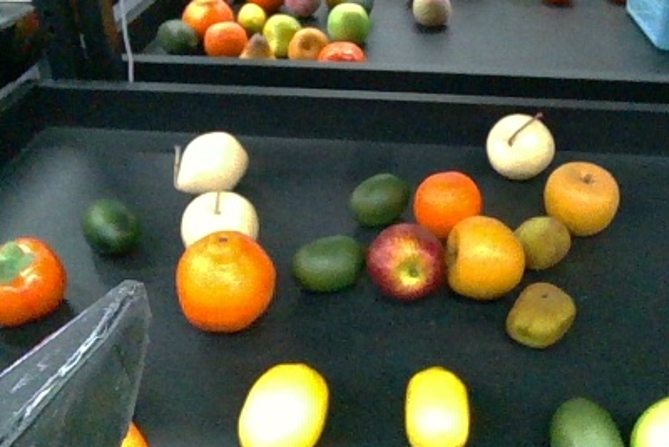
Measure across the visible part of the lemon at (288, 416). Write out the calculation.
True size ≈ 7.1 cm
Opposite edges: (240, 416), (326, 416)
Size in pixels = 326 - 240 = 86 px
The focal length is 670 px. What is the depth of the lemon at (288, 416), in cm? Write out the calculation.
Depth = focal length · true size / size in pixels = 670 · 7.1 / 86 = 55.3 cm
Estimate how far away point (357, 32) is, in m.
1.32
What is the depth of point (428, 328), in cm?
67.2
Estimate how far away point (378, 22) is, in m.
1.46
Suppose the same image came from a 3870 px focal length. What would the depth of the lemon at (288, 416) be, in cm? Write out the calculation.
Depth = focal length · true size / size in pixels = 3870 · 7.1 / 86 = 319.5 cm
